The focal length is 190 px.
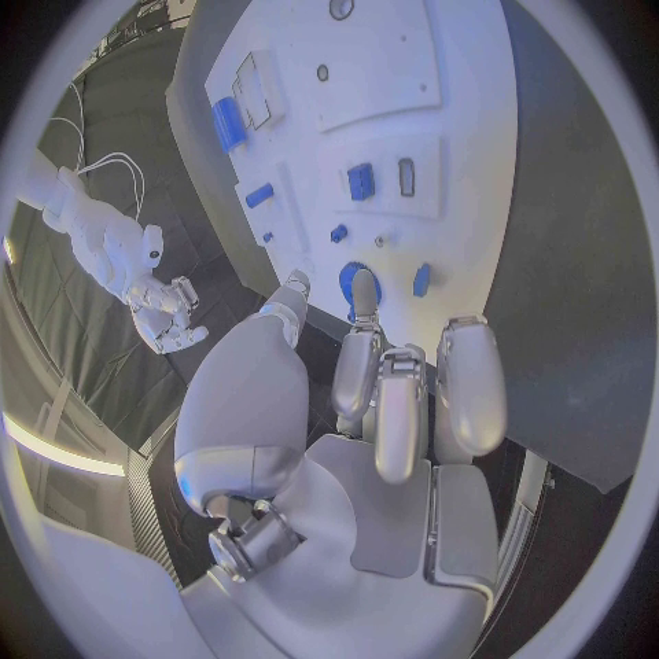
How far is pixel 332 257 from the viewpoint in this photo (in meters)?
0.25

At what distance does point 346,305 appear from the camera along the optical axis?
0.30m

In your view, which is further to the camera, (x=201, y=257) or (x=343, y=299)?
(x=201, y=257)

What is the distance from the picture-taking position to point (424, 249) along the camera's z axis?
0.503 ft

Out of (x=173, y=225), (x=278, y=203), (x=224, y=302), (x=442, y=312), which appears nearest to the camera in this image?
(x=442, y=312)

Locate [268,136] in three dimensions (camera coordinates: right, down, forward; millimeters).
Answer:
(-81, -195, 179)

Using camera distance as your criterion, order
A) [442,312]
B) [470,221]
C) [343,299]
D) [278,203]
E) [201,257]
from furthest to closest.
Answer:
[201,257] > [343,299] > [278,203] > [442,312] > [470,221]

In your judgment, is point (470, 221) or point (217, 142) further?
point (217, 142)

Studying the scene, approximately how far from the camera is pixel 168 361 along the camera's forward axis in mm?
923

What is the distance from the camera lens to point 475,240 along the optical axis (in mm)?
114

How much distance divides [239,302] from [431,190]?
145.9 centimetres

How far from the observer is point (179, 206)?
70.4 centimetres

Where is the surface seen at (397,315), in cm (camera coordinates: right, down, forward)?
(8.3, -1.6, 23.3)

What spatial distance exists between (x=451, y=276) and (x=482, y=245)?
0.134ft

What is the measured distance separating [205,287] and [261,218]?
3.452 feet

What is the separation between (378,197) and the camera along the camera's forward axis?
145 millimetres

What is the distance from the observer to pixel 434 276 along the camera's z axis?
163mm

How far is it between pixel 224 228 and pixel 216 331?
3.057 feet

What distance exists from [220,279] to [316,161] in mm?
1233

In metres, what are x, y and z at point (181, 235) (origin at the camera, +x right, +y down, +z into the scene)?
(-0.834, -0.421, 0.783)

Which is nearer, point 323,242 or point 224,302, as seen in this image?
point 323,242

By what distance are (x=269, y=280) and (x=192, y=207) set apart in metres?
0.80

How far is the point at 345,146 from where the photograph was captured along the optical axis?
0.13 meters
